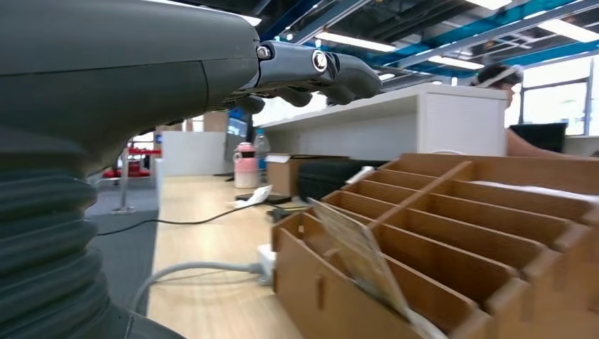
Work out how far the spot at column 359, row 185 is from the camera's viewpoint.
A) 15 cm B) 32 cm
B
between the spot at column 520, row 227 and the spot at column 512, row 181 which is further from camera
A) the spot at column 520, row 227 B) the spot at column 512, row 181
B
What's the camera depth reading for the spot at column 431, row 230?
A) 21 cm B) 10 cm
A
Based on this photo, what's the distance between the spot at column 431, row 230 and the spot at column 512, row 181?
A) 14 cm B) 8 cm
B
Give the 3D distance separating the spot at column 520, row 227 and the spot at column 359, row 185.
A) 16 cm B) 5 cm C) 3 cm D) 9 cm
A
